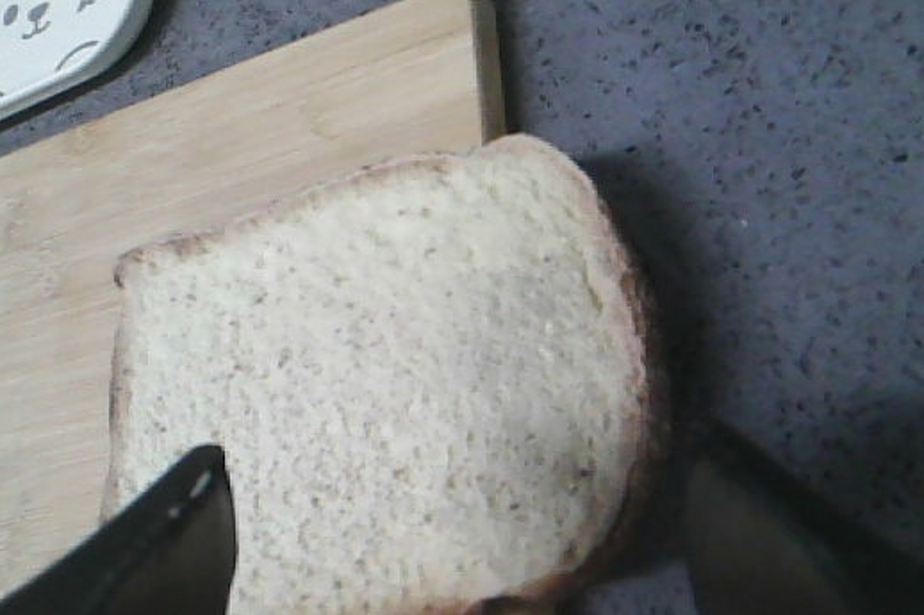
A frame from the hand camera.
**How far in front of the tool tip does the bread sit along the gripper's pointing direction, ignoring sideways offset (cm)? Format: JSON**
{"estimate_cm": 7.3}

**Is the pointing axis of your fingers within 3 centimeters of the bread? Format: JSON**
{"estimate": true}

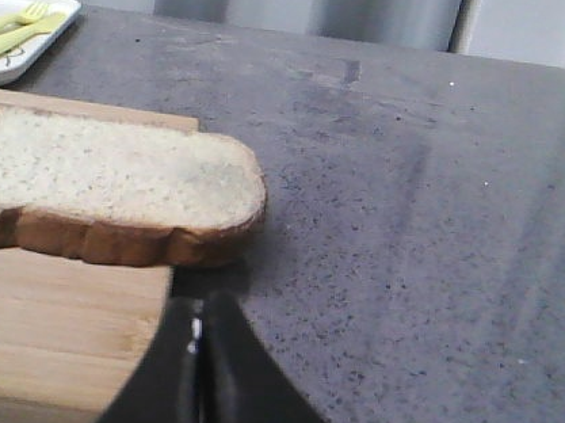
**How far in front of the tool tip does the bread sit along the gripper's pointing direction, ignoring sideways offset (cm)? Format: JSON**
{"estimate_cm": 16.0}

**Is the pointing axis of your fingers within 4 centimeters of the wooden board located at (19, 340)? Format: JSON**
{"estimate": false}

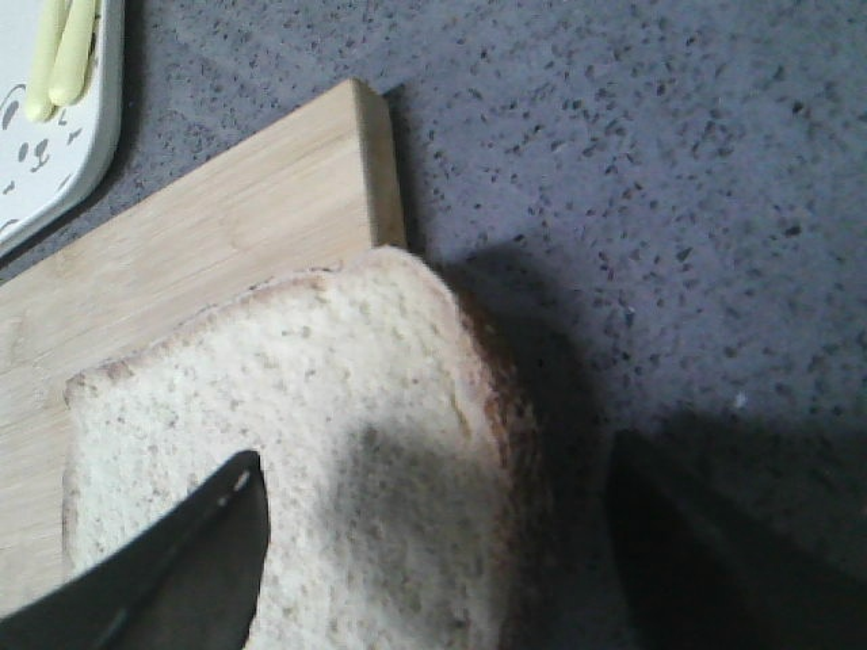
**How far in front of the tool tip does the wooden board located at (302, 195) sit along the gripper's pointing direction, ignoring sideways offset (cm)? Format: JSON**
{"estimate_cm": 9.2}

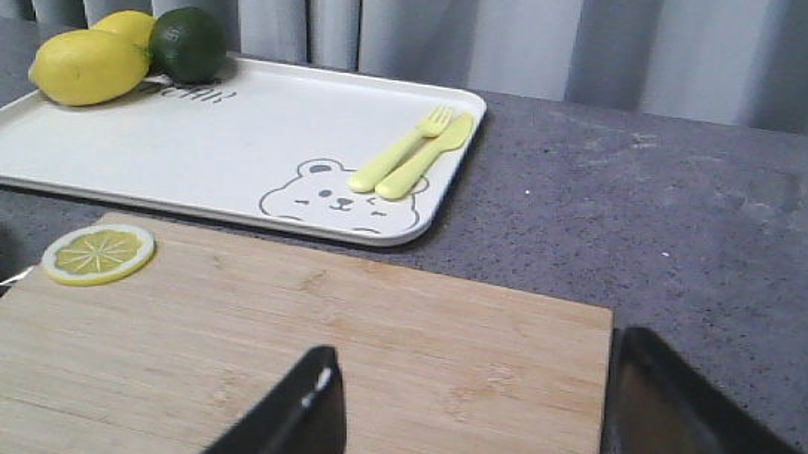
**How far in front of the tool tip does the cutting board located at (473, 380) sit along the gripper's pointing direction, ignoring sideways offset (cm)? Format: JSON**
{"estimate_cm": 20.9}

